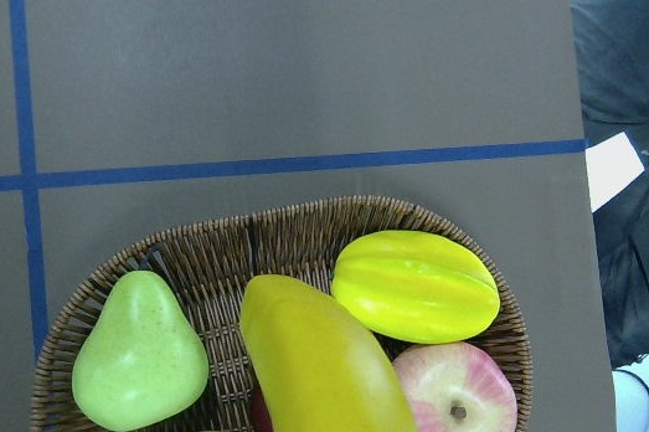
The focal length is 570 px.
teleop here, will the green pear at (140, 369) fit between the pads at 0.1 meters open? Yep.
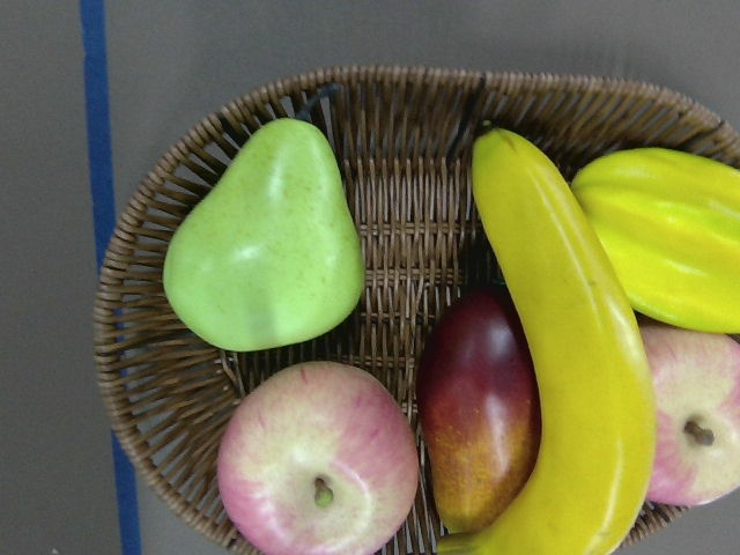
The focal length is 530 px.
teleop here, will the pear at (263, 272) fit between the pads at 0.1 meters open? Yep.
